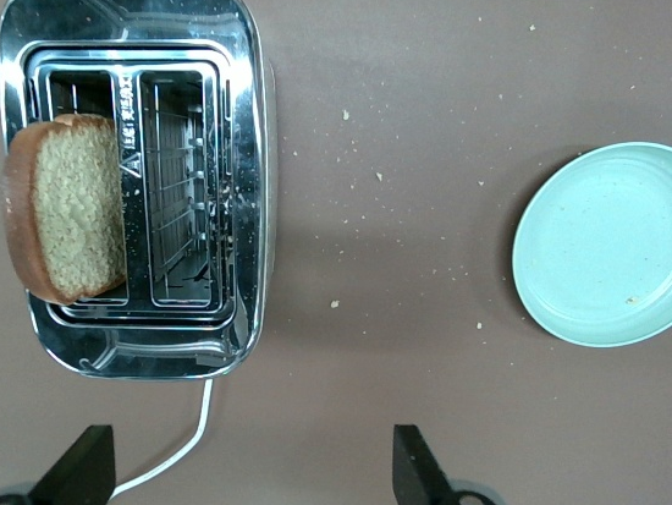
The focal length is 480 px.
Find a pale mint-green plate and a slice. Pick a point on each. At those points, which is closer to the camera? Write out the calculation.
Pale mint-green plate: at (591, 257), depth ~ 46.3 cm
Slice: at (62, 176), depth ~ 25.1 cm
Depths: 25.1 < 46.3
Closer to the camera: slice
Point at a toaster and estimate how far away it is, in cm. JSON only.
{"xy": [152, 48], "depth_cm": 25.6}
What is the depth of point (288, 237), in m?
0.47
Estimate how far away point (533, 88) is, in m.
0.43
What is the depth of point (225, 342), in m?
0.30
